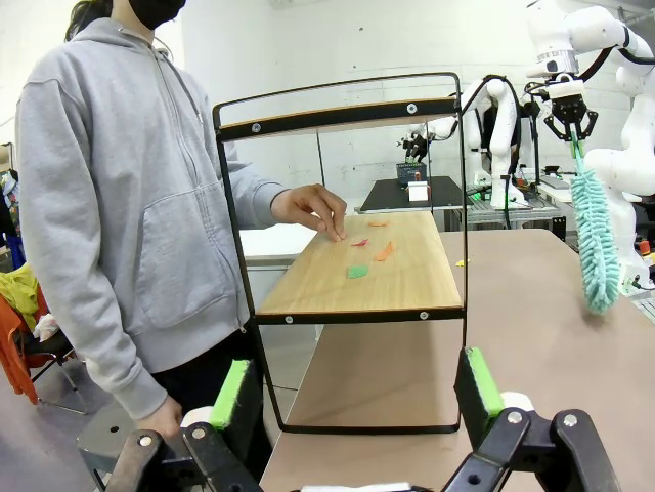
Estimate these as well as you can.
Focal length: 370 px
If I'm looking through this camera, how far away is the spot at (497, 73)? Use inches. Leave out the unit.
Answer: 111.7
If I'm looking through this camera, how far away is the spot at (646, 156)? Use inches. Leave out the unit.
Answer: 24.6
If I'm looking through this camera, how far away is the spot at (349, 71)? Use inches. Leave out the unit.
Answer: 119.0
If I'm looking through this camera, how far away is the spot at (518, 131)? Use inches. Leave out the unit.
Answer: 67.5
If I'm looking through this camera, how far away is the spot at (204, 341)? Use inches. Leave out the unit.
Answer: 21.0
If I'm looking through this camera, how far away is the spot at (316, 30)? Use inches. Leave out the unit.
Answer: 114.9
